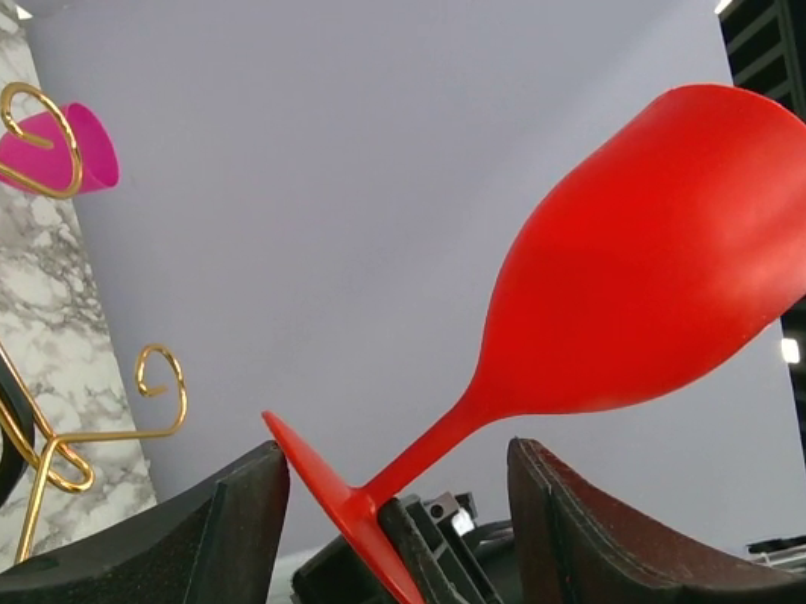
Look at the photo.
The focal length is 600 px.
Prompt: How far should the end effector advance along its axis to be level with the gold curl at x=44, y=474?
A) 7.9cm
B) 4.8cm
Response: B

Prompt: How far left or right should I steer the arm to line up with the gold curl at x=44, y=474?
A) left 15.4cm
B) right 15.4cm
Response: A

